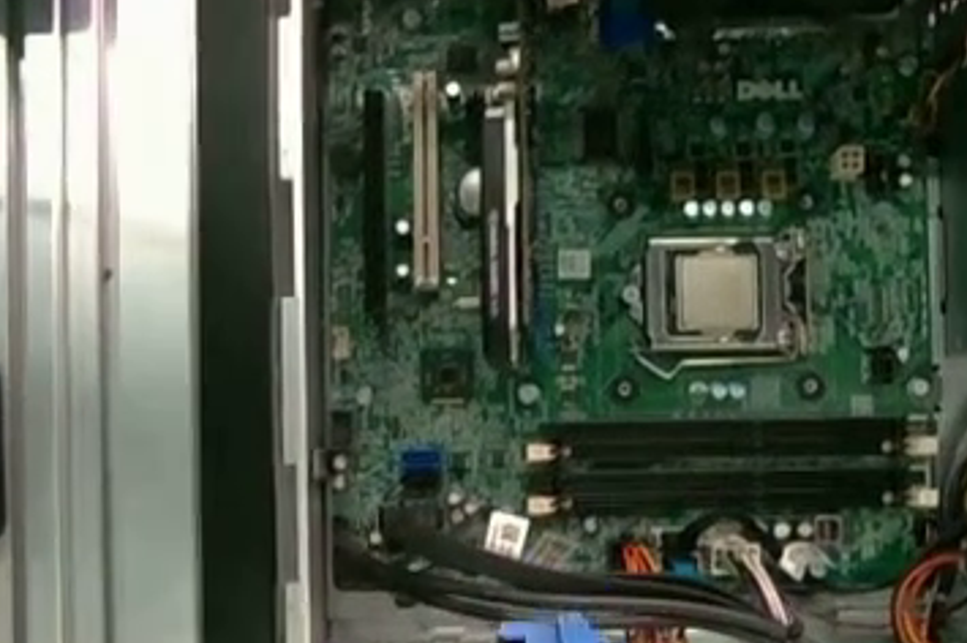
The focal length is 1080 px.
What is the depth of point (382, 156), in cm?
43.3
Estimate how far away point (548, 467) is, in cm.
42.5
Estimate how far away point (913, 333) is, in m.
0.433
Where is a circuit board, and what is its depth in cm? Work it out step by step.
Location: (725, 189)
Endpoints: (330, 282), (930, 271)
Span in the image = sqrt((930 - 330)**2 + (282 - 271)**2) = 600 px
Physical span ~ 24.2 cm
Distance = focal length * physical span / span in the image = 1080 * 24.2 / 600 = 43.6 cm
